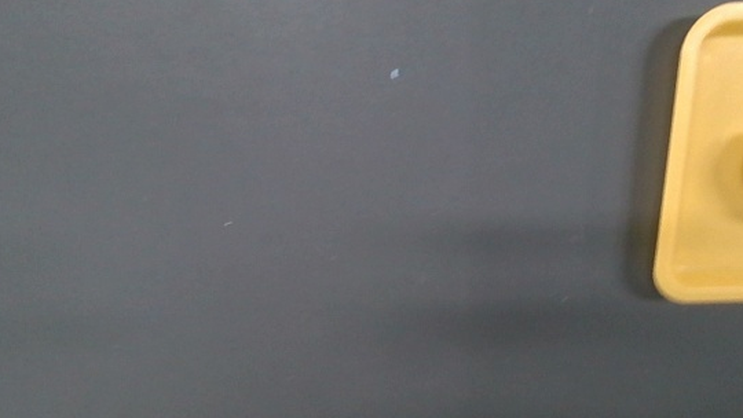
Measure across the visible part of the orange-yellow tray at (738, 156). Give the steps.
Real span: about 26.5 cm
Endpoints: (738, 3), (738, 300)
Span in pixels = 300 - 3 = 297 px
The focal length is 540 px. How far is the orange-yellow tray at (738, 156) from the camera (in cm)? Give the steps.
Distance = focal length * real span / span in pixels = 540 * 26.5 / 297 = 48.2 cm
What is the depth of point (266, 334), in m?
0.568
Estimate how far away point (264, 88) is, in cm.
48.7
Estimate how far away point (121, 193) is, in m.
0.524
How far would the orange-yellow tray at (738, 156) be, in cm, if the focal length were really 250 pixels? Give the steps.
Distance = focal length * real span / span in pixels = 250 * 26.5 / 297 = 22.3 cm
